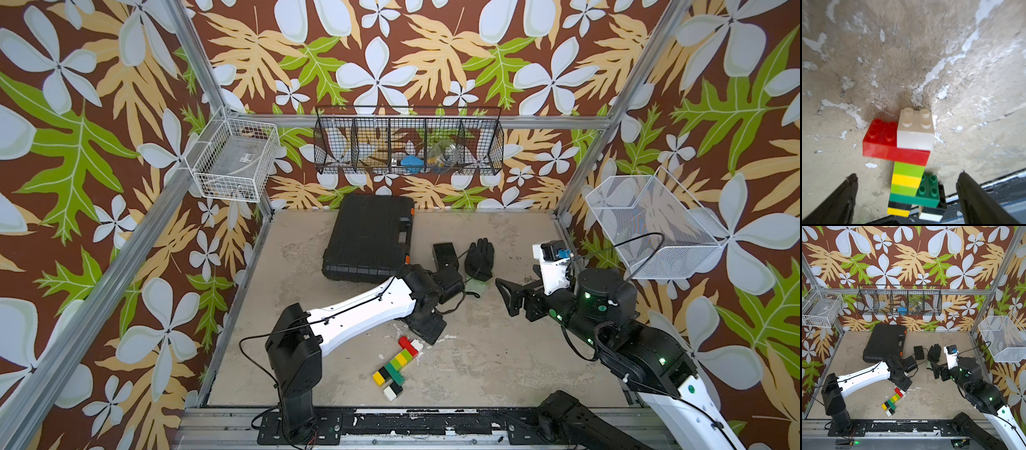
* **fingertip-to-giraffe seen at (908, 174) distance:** 0.043 metres
